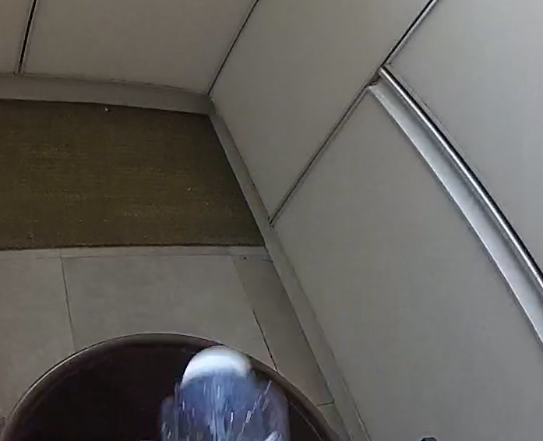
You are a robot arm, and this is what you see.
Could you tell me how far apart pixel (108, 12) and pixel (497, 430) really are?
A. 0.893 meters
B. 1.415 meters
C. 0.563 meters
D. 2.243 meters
A

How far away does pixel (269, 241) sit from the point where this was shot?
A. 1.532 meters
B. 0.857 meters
B

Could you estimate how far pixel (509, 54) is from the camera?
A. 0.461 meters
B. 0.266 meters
A

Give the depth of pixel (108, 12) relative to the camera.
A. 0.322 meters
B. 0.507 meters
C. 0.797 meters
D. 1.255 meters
C

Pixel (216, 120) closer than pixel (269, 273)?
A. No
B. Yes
A

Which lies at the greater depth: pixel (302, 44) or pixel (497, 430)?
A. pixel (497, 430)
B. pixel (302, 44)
B

